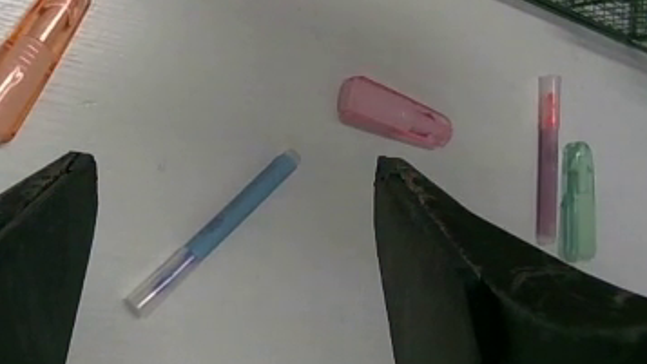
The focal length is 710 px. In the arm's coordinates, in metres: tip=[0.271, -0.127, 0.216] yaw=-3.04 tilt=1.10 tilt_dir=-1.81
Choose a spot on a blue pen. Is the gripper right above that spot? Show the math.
Blue pen: pixel (173, 272)
Spot straight below the gripper: (5, 169)
Offset right in the picture ~ 0.082 m
Offset up in the picture ~ -0.052 m
Picture right, in the arm's axes = (cos(yaw), sin(yaw)) = (cos(-3.04), sin(-3.04)) = (-0.995, -0.101)
Picture up, in the arm's axes = (-sin(yaw), cos(yaw)) = (0.101, -0.995)
Move = offset right * picture right + offset up * picture up = 0.082 * (-0.995, -0.101) + (-0.052) * (0.101, -0.995) = (-0.087, 0.043) m
Target = tip + move = (0.271, -0.127) + (-0.087, 0.043) = (0.184, -0.084) m
Distance to move = sqrt((-0.087)**2 + 0.043**2) = 0.097 m
Lined up (within 0.02 m)? 0.097 >= 0.02, so no
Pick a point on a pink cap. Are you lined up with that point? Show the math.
Pink cap: pixel (374, 109)
Spot straight below the gripper: (5, 169)
Offset right in the picture ~ 0.205 m
Offset up in the picture ~ 0.035 m
Picture right, in the arm's axes = (cos(yaw), sin(yaw)) = (cos(-3.04), sin(-3.04)) = (-0.995, -0.101)
Picture up, in the arm's axes = (-sin(yaw), cos(yaw)) = (0.101, -0.995)
Move = offset right * picture right + offset up * picture up = 0.205 * (-0.995, -0.101) + 0.035 * (0.101, -0.995) = (-0.200, -0.056) m
Target = tip + move = (0.271, -0.127) + (-0.200, -0.056) = (0.071, -0.183) m
Distance to move = sqrt((-0.200)**2 + (-0.056)**2) = 0.208 m
Lined up (within 0.02 m)? 0.208 >= 0.02, so no
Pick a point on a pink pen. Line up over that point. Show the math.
Pink pen: pixel (548, 84)
Spot straight below the gripper: (5, 169)
Offset right in the picture ~ 0.369 m
Offset up in the picture ~ 0.062 m
Picture right, in the arm's axes = (cos(yaw), sin(yaw)) = (cos(-3.04), sin(-3.04)) = (-0.995, -0.101)
Picture up, in the arm's axes = (-sin(yaw), cos(yaw)) = (0.101, -0.995)
Move = offset right * picture right + offset up * picture up = 0.369 * (-0.995, -0.101) + 0.062 * (0.101, -0.995) = (-0.361, -0.099) m
Target = tip + move = (0.271, -0.127) + (-0.361, -0.099) = (-0.090, -0.226) m
Distance to move = sqrt((-0.361)**2 + (-0.099)**2) = 0.374 m
Lined up to begin with (within 0.02 m)? 0.374 >= 0.02, so no
